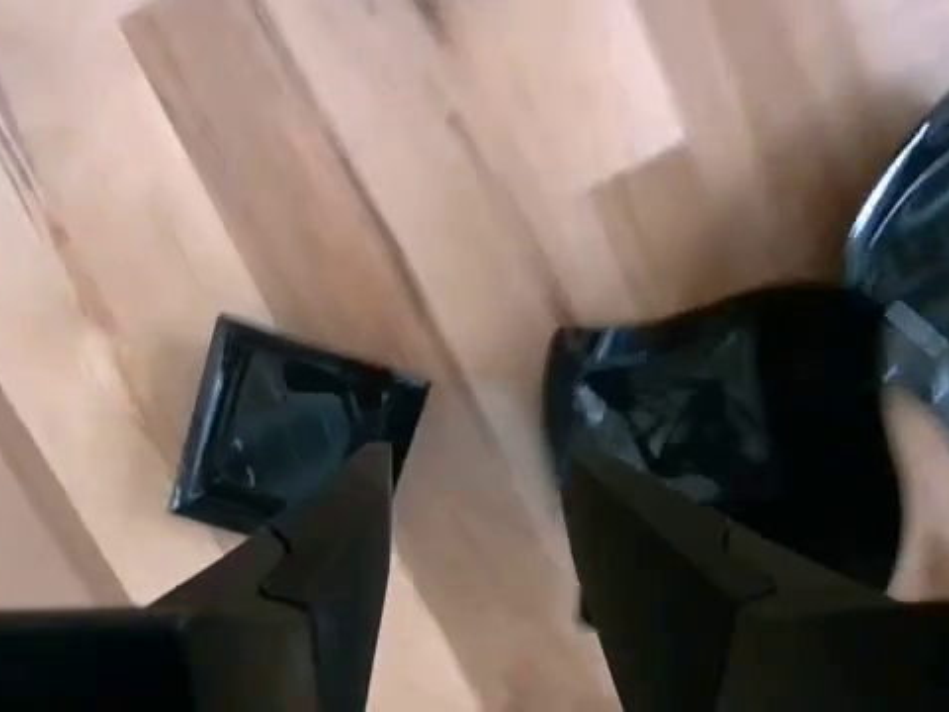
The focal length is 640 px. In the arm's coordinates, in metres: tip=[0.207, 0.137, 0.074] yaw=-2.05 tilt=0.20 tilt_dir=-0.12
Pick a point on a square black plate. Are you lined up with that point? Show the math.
Square black plate: at (297, 402)
Where the gripper would land: (479, 370)
Offset right in the picture ≈ -0.052 m
Offset up in the picture ≈ -0.009 m
Picture right, in the arm's axes = (cos(yaw), sin(yaw)) = (cos(-2.05), sin(-2.05)) = (-0.461, -0.887)
Picture up, in the arm's axes = (-sin(yaw), cos(yaw)) = (0.887, -0.461)
Move = offset right · picture right + offset up · picture up = -0.052 · (-0.461, -0.887) + (-0.009) · (0.887, -0.461) = (0.016, 0.050) m
New position = tip + move = (0.207, 0.137) + (0.016, 0.050) = (0.223, 0.187) m
Length of the move = √(0.016² + 0.050²) = 0.052 m
Lined up (within 0.02 m)? 0.052 ≥ 0.02, so no
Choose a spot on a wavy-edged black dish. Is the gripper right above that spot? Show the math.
Wavy-edged black dish: at (948, 240)
Where the gripper would land: (479, 370)
Offset right in the picture ≈ 0.115 m
Offset up in the picture ≈ 0.038 m
Picture right, in the arm's axes = (cos(yaw), sin(yaw)) = (cos(-2.05), sin(-2.05)) = (-0.461, -0.887)
Picture up, in the arm's axes = (-sin(yaw), cos(yaw)) = (0.887, -0.461)
Move = offset right · picture right + offset up · picture up = 0.115 · (-0.461, -0.887) + 0.038 · (0.887, -0.461) = (-0.019, -0.120) m
New position = tip + move = (0.207, 0.137) + (-0.019, -0.120) = (0.188, 0.017) m
Length of the move = √((-0.019)² + (-0.120)²) = 0.121 m
Lined up (within 0.02 m)? 0.121 ≥ 0.02, so no
